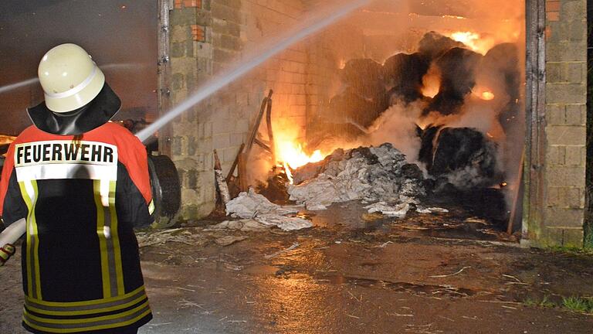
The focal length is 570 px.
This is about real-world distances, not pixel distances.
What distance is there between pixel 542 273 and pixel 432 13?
1004 cm

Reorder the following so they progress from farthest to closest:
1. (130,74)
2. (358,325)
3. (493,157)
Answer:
1. (130,74)
2. (493,157)
3. (358,325)

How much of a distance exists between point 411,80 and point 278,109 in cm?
418

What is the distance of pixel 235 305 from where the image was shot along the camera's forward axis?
191 inches

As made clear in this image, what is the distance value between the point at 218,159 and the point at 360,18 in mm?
7402

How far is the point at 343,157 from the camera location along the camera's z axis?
11.6 metres

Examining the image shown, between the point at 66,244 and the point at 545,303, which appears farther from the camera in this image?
the point at 545,303

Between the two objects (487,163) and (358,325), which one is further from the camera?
(487,163)

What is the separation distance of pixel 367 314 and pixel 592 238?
3.41m

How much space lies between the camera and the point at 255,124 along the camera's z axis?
10.2 metres

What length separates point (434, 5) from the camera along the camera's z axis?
1342 cm

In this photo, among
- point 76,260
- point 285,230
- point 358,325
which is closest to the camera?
point 76,260

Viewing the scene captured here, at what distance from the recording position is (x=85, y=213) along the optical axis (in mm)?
2404

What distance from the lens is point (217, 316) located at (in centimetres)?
456

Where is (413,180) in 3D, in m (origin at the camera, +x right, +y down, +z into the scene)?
(2.16, 0.25, 10.55)

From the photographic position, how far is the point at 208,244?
23.1ft

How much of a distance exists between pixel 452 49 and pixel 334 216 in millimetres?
5798

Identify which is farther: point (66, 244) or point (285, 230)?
point (285, 230)

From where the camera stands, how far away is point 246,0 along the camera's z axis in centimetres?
981

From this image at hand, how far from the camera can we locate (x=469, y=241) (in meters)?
6.96

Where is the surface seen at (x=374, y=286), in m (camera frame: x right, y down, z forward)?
(0.73, 1.11, 5.34)

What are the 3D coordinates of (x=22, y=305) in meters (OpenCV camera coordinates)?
(-2.34, 1.17, 4.86)

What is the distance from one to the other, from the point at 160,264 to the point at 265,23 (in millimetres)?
5878
